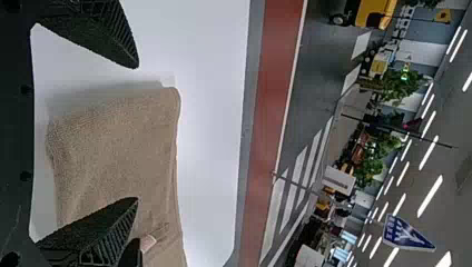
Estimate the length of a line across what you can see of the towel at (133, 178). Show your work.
True span ≈ 17.9 cm
Edge pixels: (55, 182), (176, 177)
Span in pixels = √((176 − 55)² + (182 − 177)²) = 121 px
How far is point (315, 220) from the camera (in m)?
9.33
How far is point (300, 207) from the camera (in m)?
6.69
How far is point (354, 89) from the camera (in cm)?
780.3
